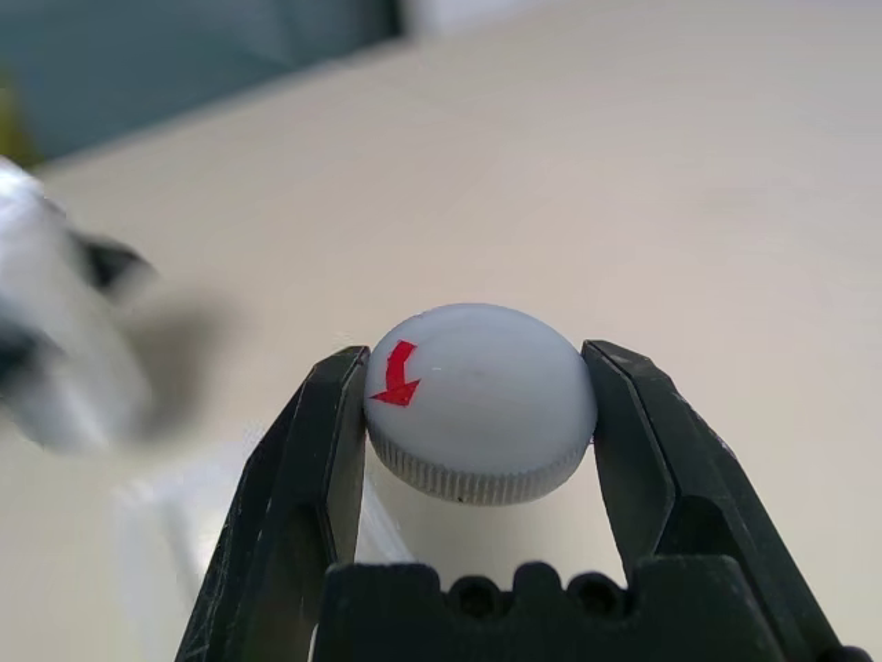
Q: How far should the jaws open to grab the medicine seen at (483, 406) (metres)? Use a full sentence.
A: To fit around the medicine seen at (483, 406), the fingers should spread 0.048m.
